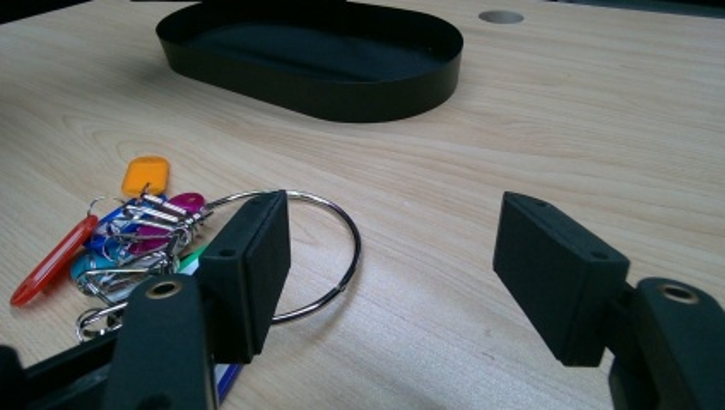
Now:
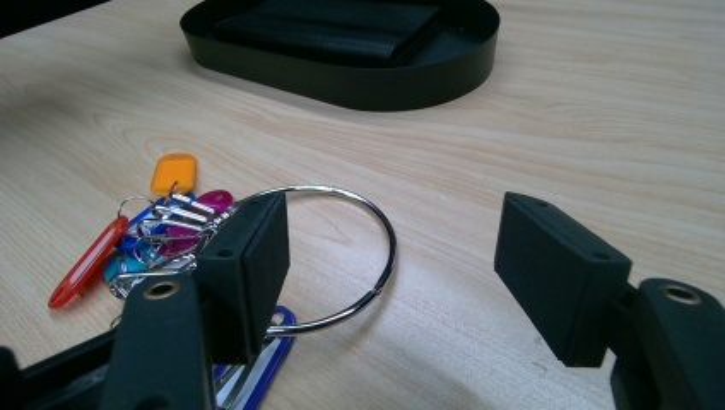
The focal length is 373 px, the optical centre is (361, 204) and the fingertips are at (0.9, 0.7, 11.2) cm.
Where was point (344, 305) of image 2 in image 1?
[309, 300]
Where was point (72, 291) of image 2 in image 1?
[36, 288]
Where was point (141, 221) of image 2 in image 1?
[110, 220]
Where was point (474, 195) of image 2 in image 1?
[435, 202]
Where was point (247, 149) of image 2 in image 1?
[220, 154]
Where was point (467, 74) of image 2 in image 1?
[434, 90]
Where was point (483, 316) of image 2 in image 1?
[439, 312]
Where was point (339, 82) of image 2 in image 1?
[313, 94]
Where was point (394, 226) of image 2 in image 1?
[359, 229]
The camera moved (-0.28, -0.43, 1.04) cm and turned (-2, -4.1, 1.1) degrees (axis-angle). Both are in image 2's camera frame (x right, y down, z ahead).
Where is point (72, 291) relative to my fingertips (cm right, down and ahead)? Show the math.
Match in image 1: (36, 288)
Lens distortion: small
With the camera's turn undone = (36, 288) rotated by (2, 4.1, -1.1) degrees = (84, 276)
Parallax in y = 276 - 291 = -15 px
Pixels from centre = 276 - 204 = 72 px
Depth = (focal length * move down - pixels from centre * move ahead) / parallax = (373 * (-0.43) - 72 * 1.04) / (-15) = (-160.39 - 74.88) / (-15) = -235.27 / (-15) = 15.7 cm
Right of the camera = (x - centre x) * depth / focal length = (72 - 361) * 15.7 / 373 = -12.2 cm
Down from the camera = (y - centre y) * depth / focal length = (291 - 204) * 15.7 / 373 = 3.7 cm
Offset = (right, down, depth) - fingertips = (-12.2, 3.7, 15.7) - (0.9, 0.7, 11.2) = (-13.1, 3.0, 4.5) cm
Would the fingertips close on that exact spot? no
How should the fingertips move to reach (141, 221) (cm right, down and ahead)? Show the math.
Match in image 1: (110, 220)
Lens distortion: small
With the camera's turn undone = (110, 220) rotated by (2, 4.1, -1.1) degrees = (148, 211)
Parallax in y = 211 - 221 = -10 px
Pixels from centre = 211 - 204 = 7 px
Depth = (focal length * move down - pixels from centre * move ahead) / parallax = (373 * (-0.43) - 7 * 1.04) / (-10) = (-160.39 - 7.28) / (-10) = -167.67 / (-10) = 16.8 cm
Right of the camera ~ -10.1 cm
Down from the camera ~ 0.8 cm
Offset = (right, down, depth) - fingertips = (-10.1, 0.8, 16.8) - (0.9, 0.7, 11.2) = (-11.0, 0.1, 5.6) cm
Would the fingertips close on that exact spot? no
